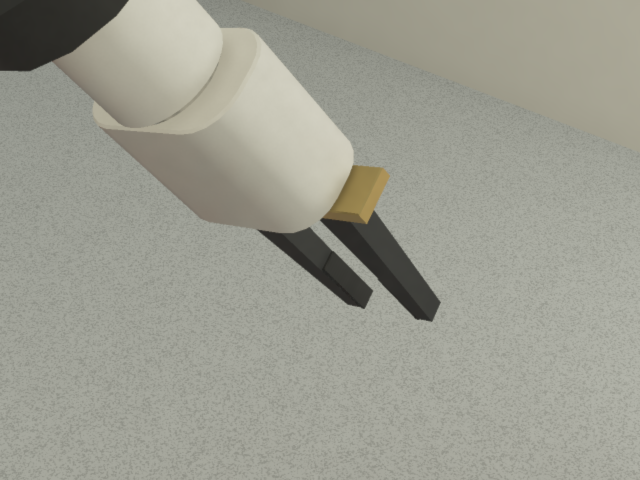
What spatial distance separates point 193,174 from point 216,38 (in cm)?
4.7

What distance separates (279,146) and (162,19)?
5.4 cm

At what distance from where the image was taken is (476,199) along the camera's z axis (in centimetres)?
278.2

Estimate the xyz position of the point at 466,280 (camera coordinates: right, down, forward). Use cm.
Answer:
(33.0, 9.1, 247.3)

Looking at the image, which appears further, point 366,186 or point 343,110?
point 343,110

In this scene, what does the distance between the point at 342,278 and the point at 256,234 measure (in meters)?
2.159

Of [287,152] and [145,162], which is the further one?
[145,162]

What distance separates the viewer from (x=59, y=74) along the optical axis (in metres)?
3.321

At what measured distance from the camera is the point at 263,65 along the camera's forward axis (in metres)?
0.336

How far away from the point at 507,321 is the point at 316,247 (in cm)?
195.9

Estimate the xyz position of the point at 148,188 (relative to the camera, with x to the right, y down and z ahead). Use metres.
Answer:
(-0.431, -0.130, 2.765)

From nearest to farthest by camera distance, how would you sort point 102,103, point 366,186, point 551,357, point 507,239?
point 102,103 < point 366,186 < point 551,357 < point 507,239

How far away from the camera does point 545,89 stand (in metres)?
3.168

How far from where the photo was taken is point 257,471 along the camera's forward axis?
1.944 metres

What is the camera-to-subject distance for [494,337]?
2299 mm

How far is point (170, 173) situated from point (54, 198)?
7.922 ft

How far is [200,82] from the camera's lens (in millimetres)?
335

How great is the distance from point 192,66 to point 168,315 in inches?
79.55

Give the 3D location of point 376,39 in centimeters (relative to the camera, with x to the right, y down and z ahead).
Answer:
(18.2, -64.6, 354.0)

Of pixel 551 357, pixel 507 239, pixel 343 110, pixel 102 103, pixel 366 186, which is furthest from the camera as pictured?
pixel 343 110

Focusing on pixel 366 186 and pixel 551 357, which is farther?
pixel 551 357

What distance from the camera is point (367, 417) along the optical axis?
207.4 centimetres

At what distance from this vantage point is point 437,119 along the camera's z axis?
124.40 inches
